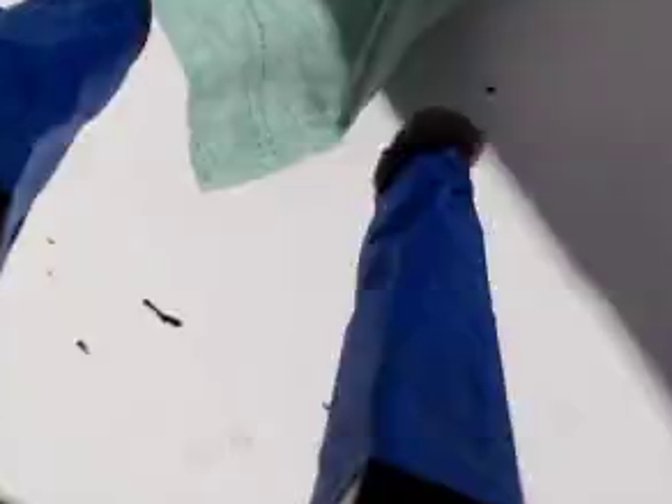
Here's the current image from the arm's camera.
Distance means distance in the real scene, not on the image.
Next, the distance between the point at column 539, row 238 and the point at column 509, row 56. 29 millimetres
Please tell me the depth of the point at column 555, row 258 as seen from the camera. 169 millimetres
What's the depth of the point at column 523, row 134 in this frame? 162 millimetres
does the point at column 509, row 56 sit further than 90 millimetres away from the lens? yes
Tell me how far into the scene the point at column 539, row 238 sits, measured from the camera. 169 millimetres
